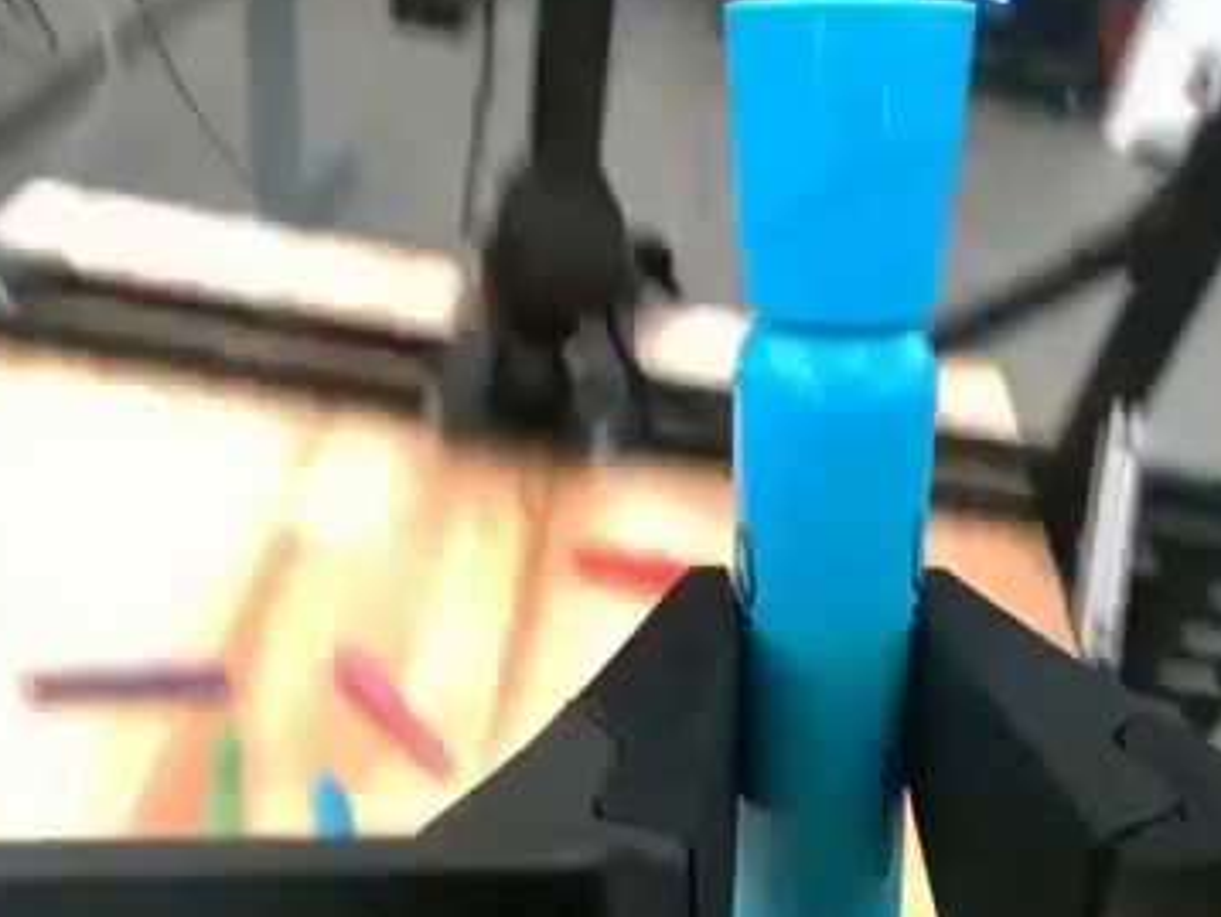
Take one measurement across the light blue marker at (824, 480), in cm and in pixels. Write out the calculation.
Actual span ~ 1.6 cm
Endpoints: (734, 480), (932, 480)
Span in pixels = 932 - 734 = 198 px
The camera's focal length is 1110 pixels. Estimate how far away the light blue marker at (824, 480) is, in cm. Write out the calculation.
Depth = focal length * actual span / span in pixels = 1110 * 1.6 / 198 = 9.0 cm
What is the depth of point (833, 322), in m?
0.082
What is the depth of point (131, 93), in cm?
267.8
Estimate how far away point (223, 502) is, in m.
0.624
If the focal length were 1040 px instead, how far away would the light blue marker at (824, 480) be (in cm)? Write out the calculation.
Depth = focal length * actual span / span in pixels = 1040 * 1.6 / 198 = 8.4 cm
